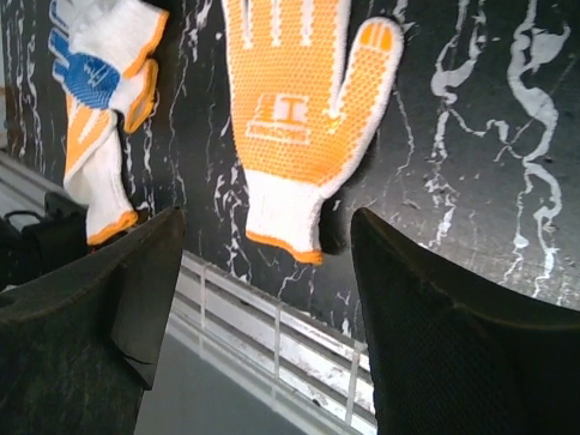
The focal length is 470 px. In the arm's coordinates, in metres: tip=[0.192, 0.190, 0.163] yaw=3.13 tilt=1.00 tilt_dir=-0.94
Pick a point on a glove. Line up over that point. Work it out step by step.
Glove: at (304, 120)
Spot straight below the gripper: (457, 168)
Offset right in the picture ≈ -0.100 m
Offset up in the picture ≈ 0.023 m
Picture right, in the arm's axes = (cos(yaw), sin(yaw)) = (cos(3.13), sin(3.13)) = (-1.000, 0.012)
Picture up, in the arm's axes = (-sin(yaw), cos(yaw)) = (-0.012, -1.000)
Move = offset right × picture right + offset up × picture up = -0.100 × (-1.000, 0.012) + 0.023 × (-0.012, -1.000) = (0.100, -0.024) m
Goal = tip + move = (0.192, 0.190) + (0.100, -0.024) = (0.292, 0.166) m
Length of the move = √(0.100² + (-0.024)²) = 0.103 m
Lined up to begin with (within 0.02 m)? 0.103 ≥ 0.02, so no
